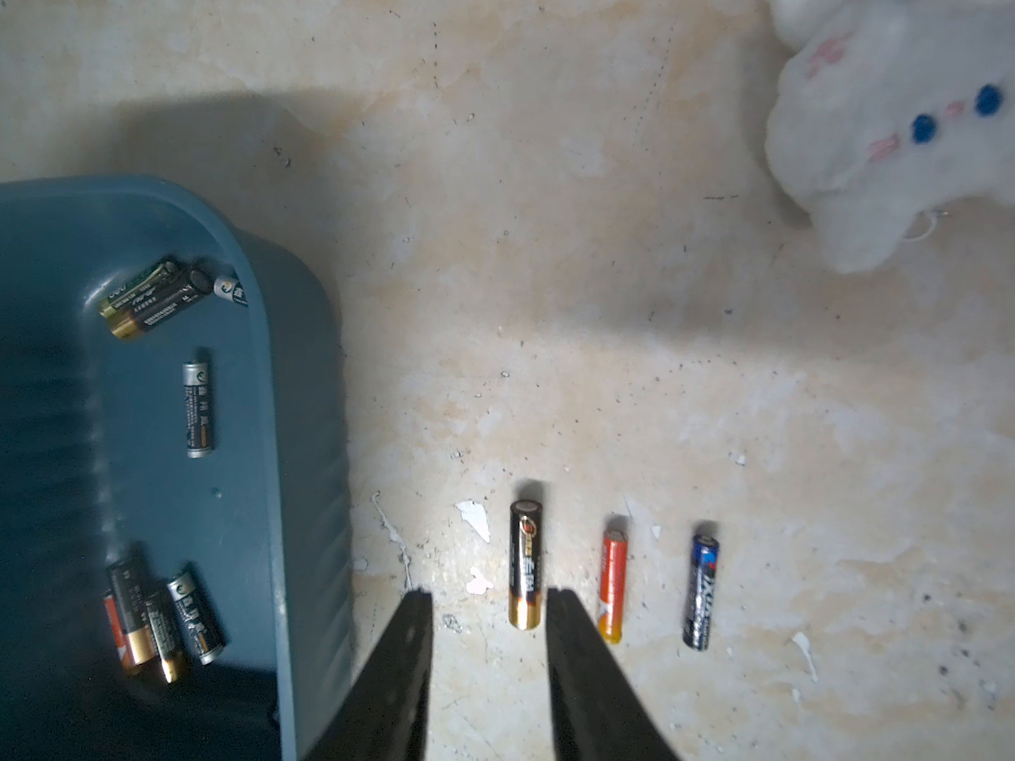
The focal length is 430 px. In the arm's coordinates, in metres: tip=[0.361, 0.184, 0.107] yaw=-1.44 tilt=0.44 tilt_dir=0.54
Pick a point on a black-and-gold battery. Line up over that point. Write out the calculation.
Black-and-gold battery: pixel (527, 511)
Spot straight below the gripper: (520, 483)
Gap right in the image ≈ 0.003 m
Gap up in the image ≈ -0.007 m
Image right, in the arm's axes = (cos(yaw), sin(yaw)) = (cos(-1.44), sin(-1.44)) = (0.130, -0.991)
Image up, in the arm's axes = (-sin(yaw), cos(yaw)) = (0.991, 0.130)
Move = gap right · image right + gap up · image up = 0.003 · (0.130, -0.991) + (-0.007) · (0.991, 0.130) = (-0.007, -0.004) m
Target = tip + move = (0.361, 0.184) + (-0.007, -0.004) = (0.354, 0.180) m
Distance to move = √((-0.007)² + (-0.004)²) = 0.008 m
Lined up before the move (within 0.02 m)? 0.008 < 0.02, so yes
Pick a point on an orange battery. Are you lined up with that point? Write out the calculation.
Orange battery: pixel (616, 540)
Spot straight below the gripper: (520, 483)
Gap right in the image ≈ 0.039 m
Gap up in the image ≈ -0.018 m
Image right, in the arm's axes = (cos(yaw), sin(yaw)) = (cos(-1.44), sin(-1.44)) = (0.130, -0.991)
Image up, in the arm's axes = (-sin(yaw), cos(yaw)) = (0.991, 0.130)
Move = gap right · image right + gap up · image up = 0.039 · (0.130, -0.991) + (-0.018) · (0.991, 0.130) = (-0.013, -0.041) m
Target = tip + move = (0.361, 0.184) + (-0.013, -0.041) = (0.348, 0.143) m
Distance to move = √((-0.013)² + (-0.041)²) = 0.043 m
Lined up (within 0.02 m)? 0.043 ≥ 0.02, so no
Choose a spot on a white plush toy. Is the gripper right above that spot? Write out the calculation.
White plush toy: pixel (920, 112)
Spot straight below the gripper: (520, 483)
Gap right in the image ≈ 0.113 m
Gap up in the image ≈ 0.118 m
Image right, in the arm's axes = (cos(yaw), sin(yaw)) = (cos(-1.44), sin(-1.44)) = (0.130, -0.991)
Image up, in the arm's axes = (-sin(yaw), cos(yaw)) = (0.991, 0.130)
Move = gap right · image right + gap up · image up = 0.113 · (0.130, -0.991) + 0.118 · (0.991, 0.130) = (0.132, -0.097) m
Target = tip + move = (0.361, 0.184) + (0.132, -0.097) = (0.493, 0.087) m
Distance to move = √(0.132² + (-0.097)²) = 0.164 m
Lined up (within 0.02 m)? 0.164 ≥ 0.02, so no
